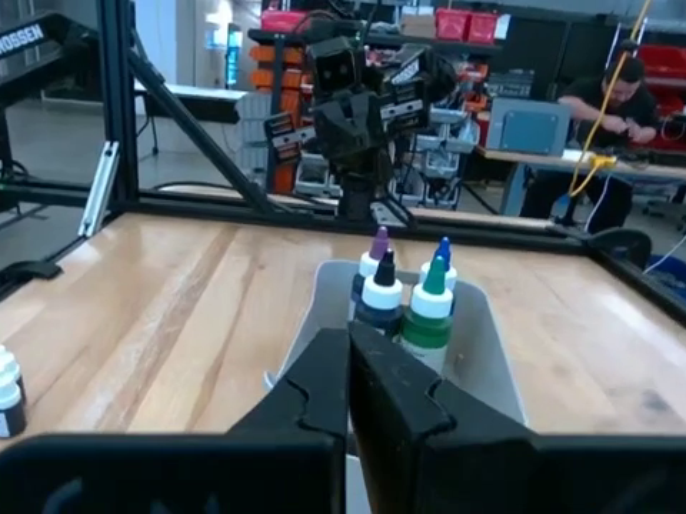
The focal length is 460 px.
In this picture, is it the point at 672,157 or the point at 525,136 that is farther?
the point at 672,157

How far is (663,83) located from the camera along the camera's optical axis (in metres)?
3.748

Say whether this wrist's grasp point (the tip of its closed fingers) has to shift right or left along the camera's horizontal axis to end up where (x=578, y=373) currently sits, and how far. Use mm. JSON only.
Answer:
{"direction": "right", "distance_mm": 213}

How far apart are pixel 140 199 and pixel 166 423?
487mm

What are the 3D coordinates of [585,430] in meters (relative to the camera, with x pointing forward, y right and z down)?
(0.370, 0.184, 0.133)

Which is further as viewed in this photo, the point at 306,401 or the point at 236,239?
the point at 236,239

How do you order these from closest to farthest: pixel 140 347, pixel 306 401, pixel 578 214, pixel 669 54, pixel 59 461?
pixel 59 461 < pixel 306 401 < pixel 140 347 < pixel 578 214 < pixel 669 54

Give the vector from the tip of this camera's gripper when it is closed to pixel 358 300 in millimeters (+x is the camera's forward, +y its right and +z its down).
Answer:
(233, 10, 13)

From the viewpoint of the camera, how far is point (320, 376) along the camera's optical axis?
0.076m

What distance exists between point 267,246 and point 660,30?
473.5cm

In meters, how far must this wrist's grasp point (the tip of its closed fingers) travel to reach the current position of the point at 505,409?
0.201

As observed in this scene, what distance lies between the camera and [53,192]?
68.6 cm

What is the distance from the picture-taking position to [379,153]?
67.2 cm

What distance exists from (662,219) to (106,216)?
419.1cm

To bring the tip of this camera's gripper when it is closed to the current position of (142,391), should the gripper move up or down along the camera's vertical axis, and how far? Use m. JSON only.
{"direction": "down", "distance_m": 0.083}

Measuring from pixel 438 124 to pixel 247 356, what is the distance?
2.019 meters

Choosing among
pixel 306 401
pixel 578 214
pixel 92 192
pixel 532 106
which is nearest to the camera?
pixel 306 401

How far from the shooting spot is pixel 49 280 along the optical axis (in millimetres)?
469

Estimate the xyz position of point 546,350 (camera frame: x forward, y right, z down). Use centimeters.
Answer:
(47.3, 19.8, 9.2)

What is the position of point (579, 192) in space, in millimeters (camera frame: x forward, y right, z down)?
(2236, 1080, -299)

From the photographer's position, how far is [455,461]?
0.167 ft

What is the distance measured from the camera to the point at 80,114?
436.3cm

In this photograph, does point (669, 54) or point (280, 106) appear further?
point (669, 54)

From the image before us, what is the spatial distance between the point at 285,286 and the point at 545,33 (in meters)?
4.159

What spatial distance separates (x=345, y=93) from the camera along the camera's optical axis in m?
0.506

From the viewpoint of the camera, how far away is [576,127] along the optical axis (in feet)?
7.657

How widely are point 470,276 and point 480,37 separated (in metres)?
1.885
